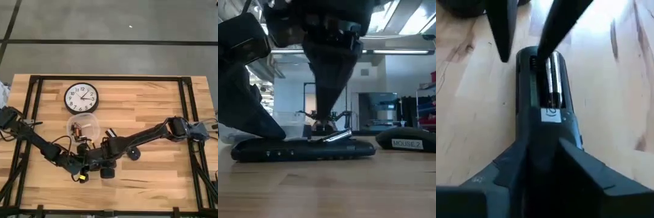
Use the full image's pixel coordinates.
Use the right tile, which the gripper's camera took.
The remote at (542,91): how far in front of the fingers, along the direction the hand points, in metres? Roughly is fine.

0.03

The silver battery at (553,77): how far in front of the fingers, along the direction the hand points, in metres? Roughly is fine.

0.04

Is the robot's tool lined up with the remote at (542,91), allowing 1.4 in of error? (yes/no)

Yes

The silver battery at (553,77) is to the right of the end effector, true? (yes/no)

Yes

